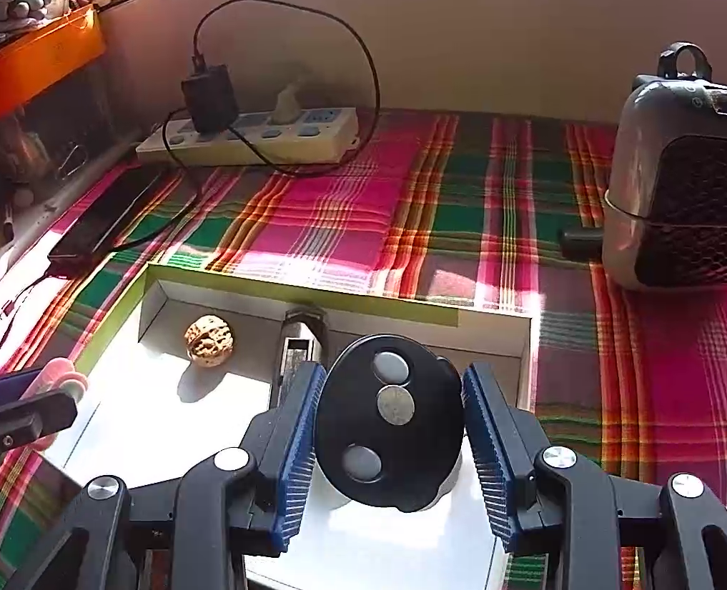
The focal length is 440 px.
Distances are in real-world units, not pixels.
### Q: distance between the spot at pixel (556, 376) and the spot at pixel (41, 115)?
0.627 metres.

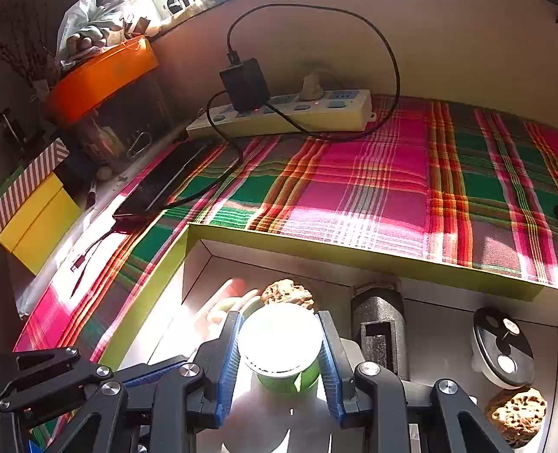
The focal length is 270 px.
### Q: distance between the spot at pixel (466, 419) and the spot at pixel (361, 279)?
0.087 metres.

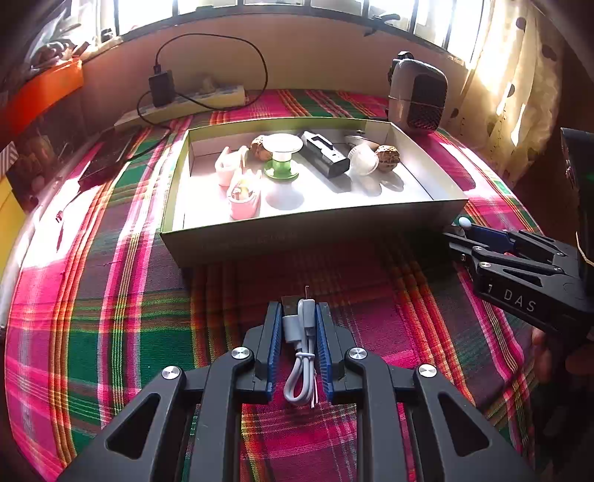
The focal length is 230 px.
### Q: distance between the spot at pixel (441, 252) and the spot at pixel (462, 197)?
0.058 metres.

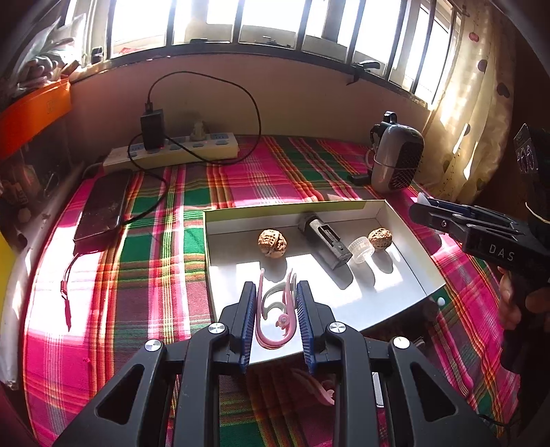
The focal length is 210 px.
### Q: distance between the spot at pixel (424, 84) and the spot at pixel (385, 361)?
0.838 metres.

